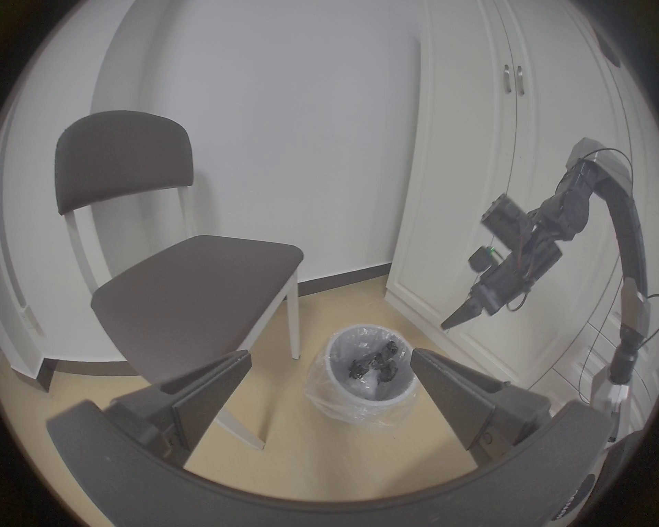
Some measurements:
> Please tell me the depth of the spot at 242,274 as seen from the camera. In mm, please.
302 mm
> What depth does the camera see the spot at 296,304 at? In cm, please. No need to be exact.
50 cm
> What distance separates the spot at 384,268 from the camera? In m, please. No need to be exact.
1.20 m
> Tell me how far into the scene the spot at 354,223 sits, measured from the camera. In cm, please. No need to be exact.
92 cm
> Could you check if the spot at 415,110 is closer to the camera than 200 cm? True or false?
True
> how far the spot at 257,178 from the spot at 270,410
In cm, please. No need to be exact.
80 cm
